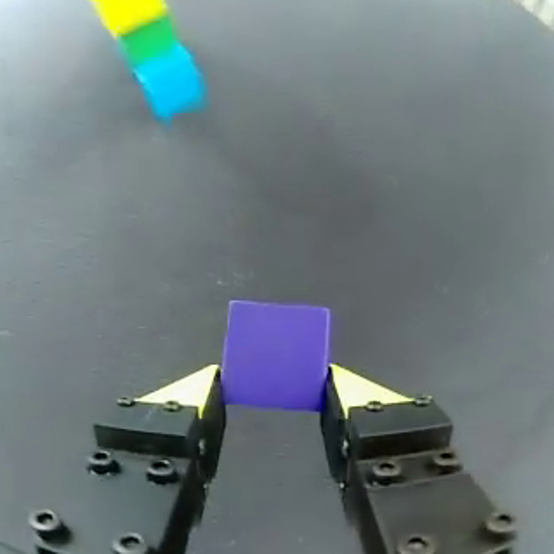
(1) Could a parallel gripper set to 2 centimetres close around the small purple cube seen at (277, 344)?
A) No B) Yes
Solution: A
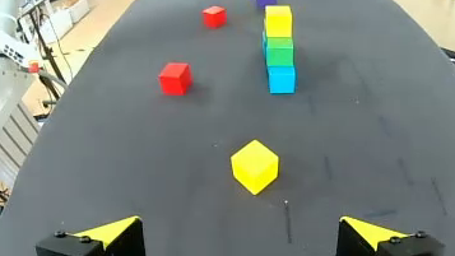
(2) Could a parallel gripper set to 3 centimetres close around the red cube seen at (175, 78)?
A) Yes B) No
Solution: B
